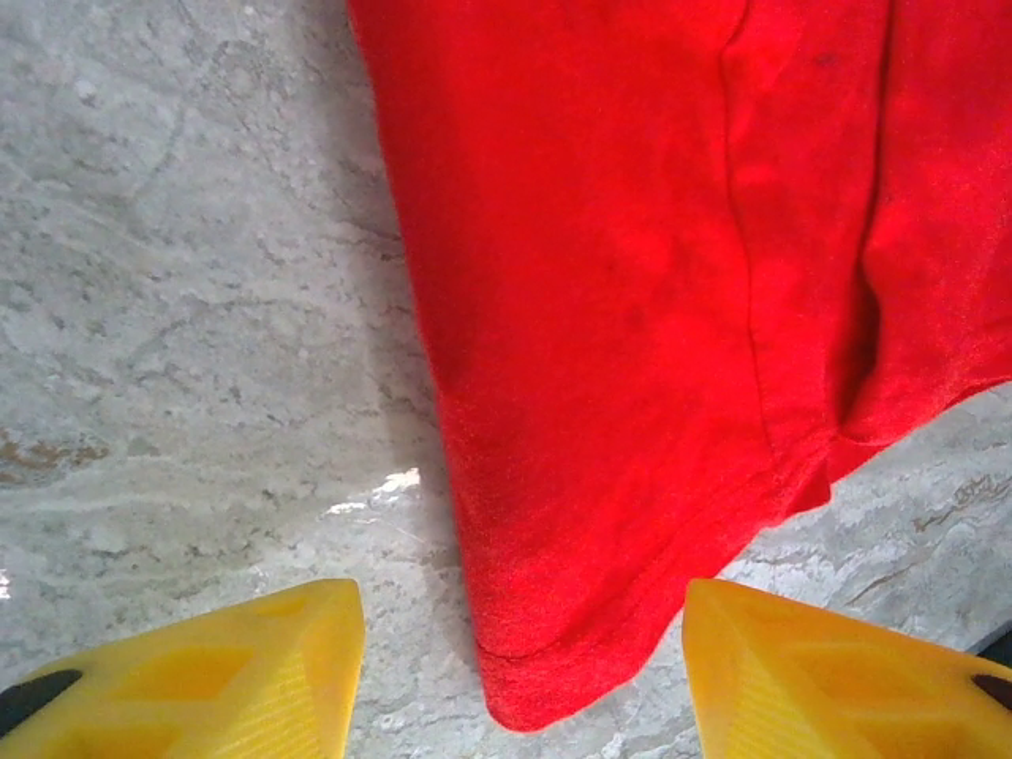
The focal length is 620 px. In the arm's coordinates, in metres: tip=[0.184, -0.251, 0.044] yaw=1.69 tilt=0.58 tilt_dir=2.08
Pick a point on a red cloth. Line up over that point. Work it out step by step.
Red cloth: pixel (707, 228)
Spot straight below the gripper: (436, 529)
Offset right in the image ~ 0.064 m
Offset up in the image ~ 0.057 m
Image right, in the arm's axes = (cos(yaw), sin(yaw)) = (cos(1.69), sin(1.69)) = (-0.119, 0.993)
Image up, in the arm's axes = (-sin(yaw), cos(yaw)) = (-0.993, -0.119)
Move = offset right * image right + offset up * image up = 0.064 * (-0.119, 0.993) + 0.057 * (-0.993, -0.119) = (-0.064, 0.057) m
Target = tip + move = (0.184, -0.251) + (-0.064, 0.057) = (0.120, -0.194) m
Distance to move = sqrt((-0.064)**2 + 0.057**2) = 0.086 m
Lined up before the move (within 0.02 m)? 0.086 >= 0.02, so no
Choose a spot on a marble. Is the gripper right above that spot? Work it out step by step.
Marble: pixel (219, 435)
Spot straight below the gripper: (436, 529)
Offset right in the image ~ -0.035 m
Offset up in the image ~ 0.025 m
Image right, in the arm's axes = (cos(yaw), sin(yaw)) = (cos(1.69), sin(1.69)) = (-0.119, 0.993)
Image up, in the arm's axes = (-sin(yaw), cos(yaw)) = (-0.993, -0.119)
Move = offset right * image right + offset up * image up = -0.035 * (-0.119, 0.993) + 0.025 * (-0.993, -0.119) = (-0.021, -0.038) m
Target = tip + move = (0.184, -0.251) + (-0.021, -0.038) = (0.163, -0.289) m
Distance to move = sqrt((-0.021)**2 + (-0.038)**2) = 0.043 m
Lined up (within 0.02 m)? 0.043 >= 0.02, so no
